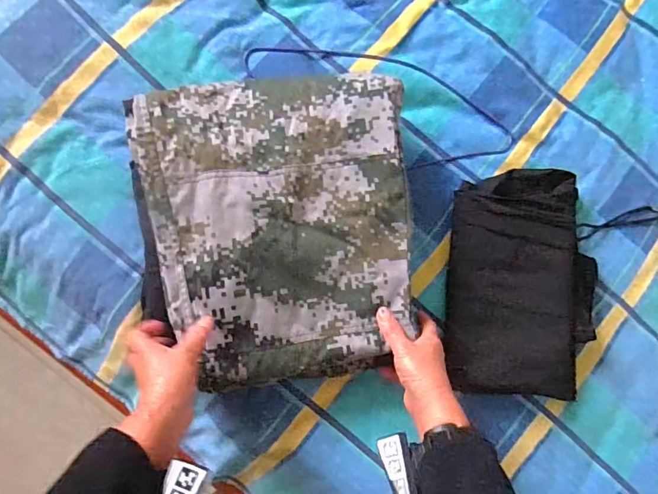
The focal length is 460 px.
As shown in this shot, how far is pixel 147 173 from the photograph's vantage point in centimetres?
50.2

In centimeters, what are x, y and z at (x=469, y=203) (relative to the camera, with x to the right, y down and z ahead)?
(18.6, -5.8, 61.0)

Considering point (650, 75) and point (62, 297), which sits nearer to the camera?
point (62, 297)

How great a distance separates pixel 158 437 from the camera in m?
0.380

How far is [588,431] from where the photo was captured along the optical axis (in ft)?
2.037

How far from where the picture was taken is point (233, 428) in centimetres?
57.9

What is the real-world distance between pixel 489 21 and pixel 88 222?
2.032 feet

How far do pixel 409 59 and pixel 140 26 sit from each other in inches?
14.22

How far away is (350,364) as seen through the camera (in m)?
0.551

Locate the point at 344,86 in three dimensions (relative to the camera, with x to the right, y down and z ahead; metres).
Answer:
(0.018, -0.192, 0.548)

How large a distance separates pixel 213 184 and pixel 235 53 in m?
0.219

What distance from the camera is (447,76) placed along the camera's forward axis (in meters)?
0.647

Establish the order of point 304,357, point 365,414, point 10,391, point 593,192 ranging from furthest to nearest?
point 10,391, point 593,192, point 365,414, point 304,357

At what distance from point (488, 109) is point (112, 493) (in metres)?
0.631

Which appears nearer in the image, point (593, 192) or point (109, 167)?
point (109, 167)

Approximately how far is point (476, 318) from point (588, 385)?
0.602 ft

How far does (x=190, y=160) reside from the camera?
0.505 meters

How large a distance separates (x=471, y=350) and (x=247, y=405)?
30.4 centimetres

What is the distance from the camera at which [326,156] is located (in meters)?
0.537

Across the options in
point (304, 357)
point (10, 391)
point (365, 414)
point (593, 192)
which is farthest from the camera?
point (10, 391)

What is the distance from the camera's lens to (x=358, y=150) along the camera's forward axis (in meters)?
0.538

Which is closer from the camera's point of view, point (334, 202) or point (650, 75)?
point (334, 202)

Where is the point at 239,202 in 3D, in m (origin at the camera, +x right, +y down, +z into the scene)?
(-0.099, -0.049, 0.505)
